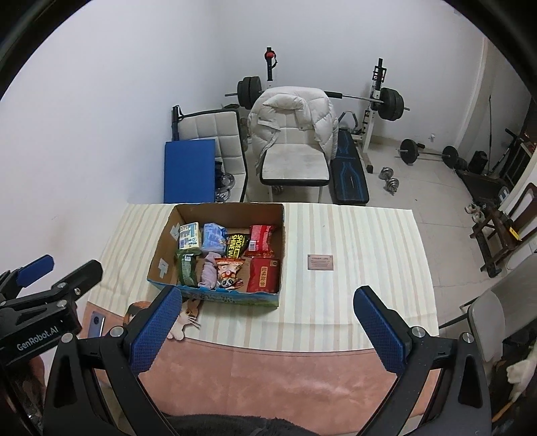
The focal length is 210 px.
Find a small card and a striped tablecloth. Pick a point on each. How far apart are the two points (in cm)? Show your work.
Small card: at (321, 262), depth: about 54.9 cm
Striped tablecloth: at (362, 235), depth: about 58.4 cm
Offset across the image: about 16.3 cm
Depth offset = 58.4 - 54.9 = 3.5 cm
Total distance = sqrt(offset across the image^2 + depth offset^2) = sqrt(16.3^2 + 3.5^2) = 16.7 cm
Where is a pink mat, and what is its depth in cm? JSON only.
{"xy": [269, 379], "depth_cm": 38.4}
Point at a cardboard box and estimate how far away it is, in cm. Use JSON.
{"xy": [161, 265], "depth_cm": 50.3}
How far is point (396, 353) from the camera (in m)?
0.059
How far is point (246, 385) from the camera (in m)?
0.378
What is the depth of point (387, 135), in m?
1.944
